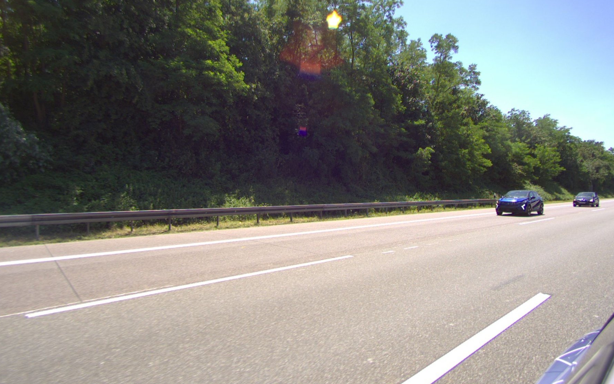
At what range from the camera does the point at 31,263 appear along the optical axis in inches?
266

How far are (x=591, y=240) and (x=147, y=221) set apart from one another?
15114 millimetres

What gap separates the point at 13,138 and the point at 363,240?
13.2 meters

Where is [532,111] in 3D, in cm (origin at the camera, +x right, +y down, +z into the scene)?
(4319, -1483, 6725)

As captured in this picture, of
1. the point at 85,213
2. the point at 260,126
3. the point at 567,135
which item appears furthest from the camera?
the point at 567,135

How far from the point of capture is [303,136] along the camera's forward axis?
2280 centimetres

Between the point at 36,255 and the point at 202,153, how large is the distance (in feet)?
39.6

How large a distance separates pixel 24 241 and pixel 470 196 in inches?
1425

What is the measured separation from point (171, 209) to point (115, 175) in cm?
348

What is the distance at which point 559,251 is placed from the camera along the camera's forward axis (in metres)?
8.49

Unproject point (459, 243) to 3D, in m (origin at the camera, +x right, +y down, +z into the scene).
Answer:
(4.17, 1.37, 9.55)

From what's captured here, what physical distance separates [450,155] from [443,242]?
91.2 ft

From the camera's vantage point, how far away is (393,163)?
32760 millimetres

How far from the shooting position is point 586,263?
722 centimetres

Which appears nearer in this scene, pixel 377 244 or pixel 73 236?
pixel 377 244

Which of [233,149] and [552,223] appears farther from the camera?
[233,149]

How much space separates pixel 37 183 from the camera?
13.2m

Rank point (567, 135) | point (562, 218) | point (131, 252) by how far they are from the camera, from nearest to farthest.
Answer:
point (131, 252) < point (562, 218) < point (567, 135)

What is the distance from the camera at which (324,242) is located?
9697 mm

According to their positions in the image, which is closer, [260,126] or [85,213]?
[85,213]

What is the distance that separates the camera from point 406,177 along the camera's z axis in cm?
3209

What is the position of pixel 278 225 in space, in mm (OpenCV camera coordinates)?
(-1245, 1354, 14509)

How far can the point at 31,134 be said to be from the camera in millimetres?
14838
